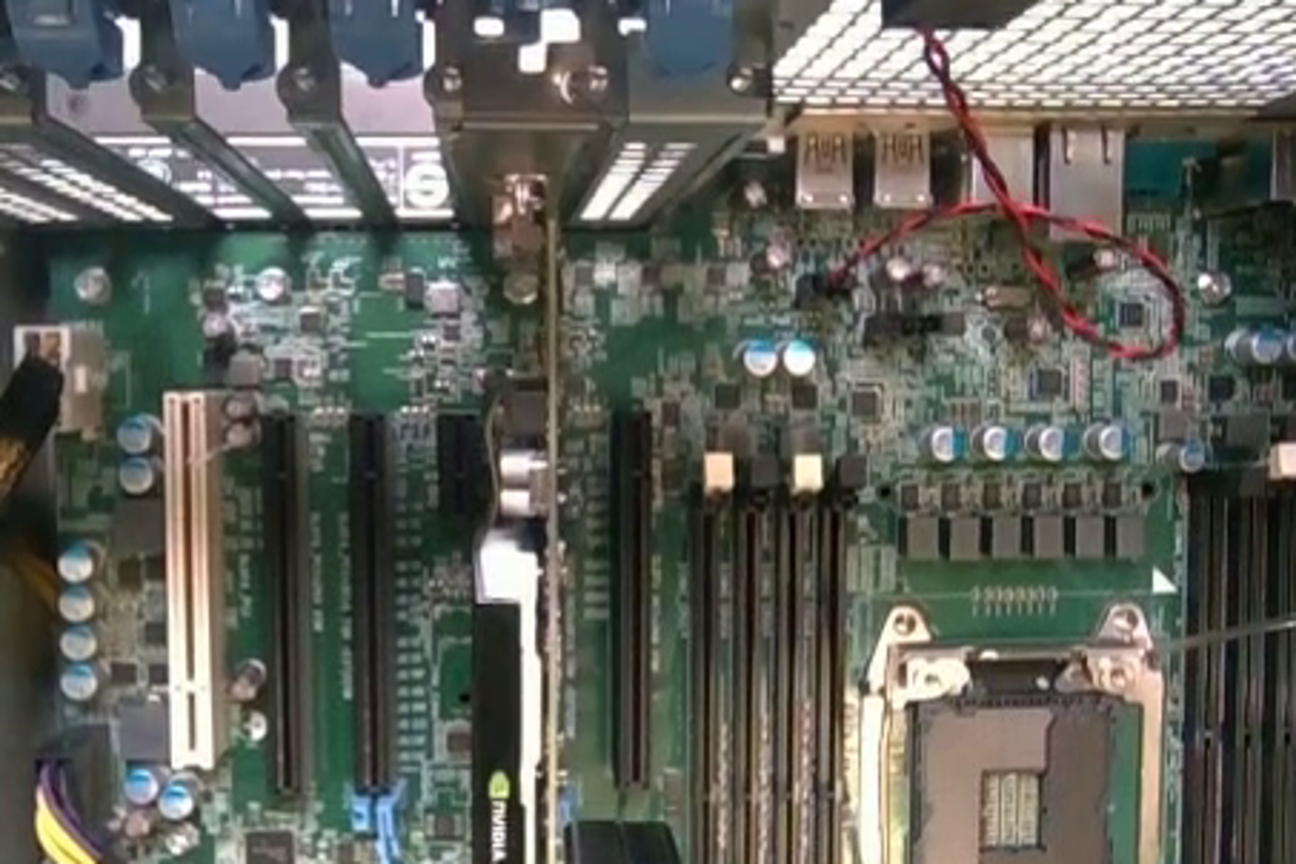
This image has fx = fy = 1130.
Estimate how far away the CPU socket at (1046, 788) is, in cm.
29.1
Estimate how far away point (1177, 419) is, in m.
0.275
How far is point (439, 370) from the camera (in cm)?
26.8
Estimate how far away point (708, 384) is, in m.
0.271
